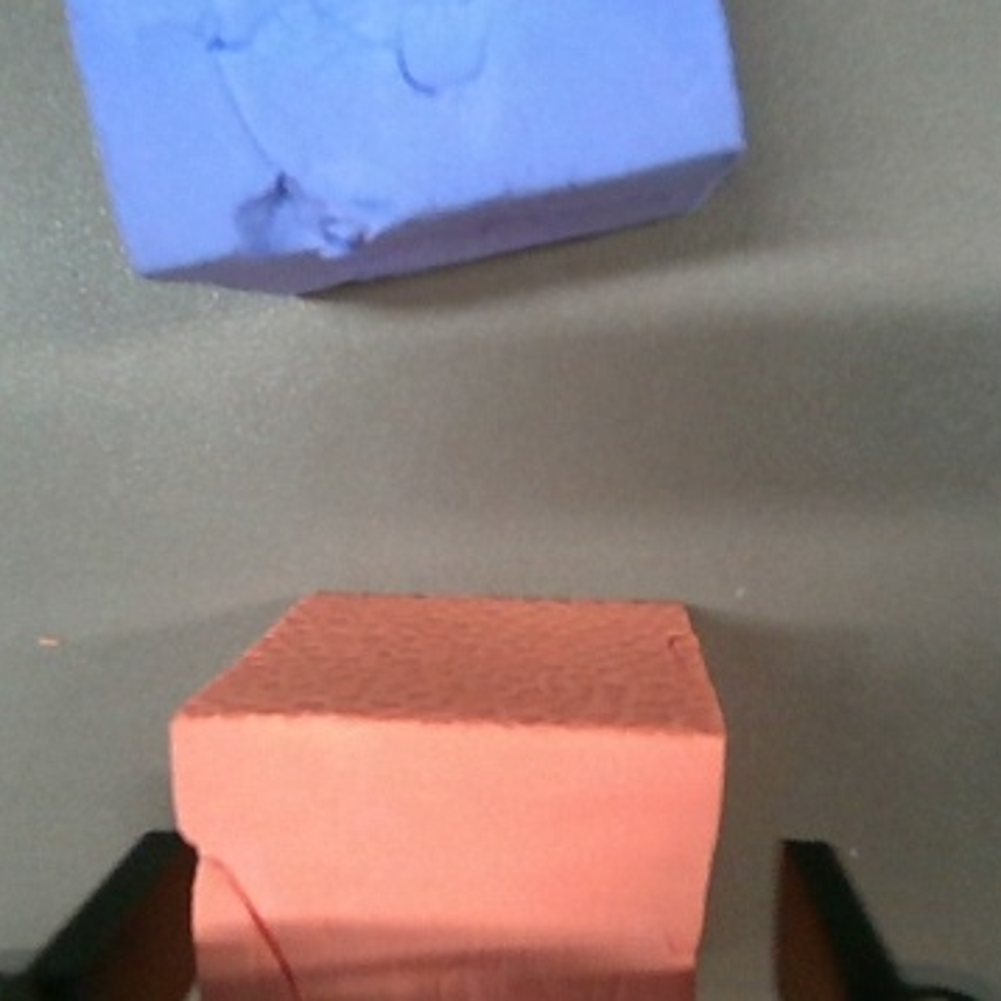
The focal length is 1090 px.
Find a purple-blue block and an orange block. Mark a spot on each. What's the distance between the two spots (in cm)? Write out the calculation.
Purple-blue block: pixel (395, 29), depth: about 10.2 cm
Orange block: pixel (451, 829), depth: about 11.6 cm
Offset in the image plane: about 8.0 cm
Depth offset = 11.6 - 10.2 = 1.4 cm
Distance = sqrt(offset in the image plane^2 + depth offset^2) = sqrt(8.0^2 + 1.4^2) = 8.1 cm
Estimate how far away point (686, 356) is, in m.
0.163
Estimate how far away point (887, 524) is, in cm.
16.6
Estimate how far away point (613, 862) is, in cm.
11.7
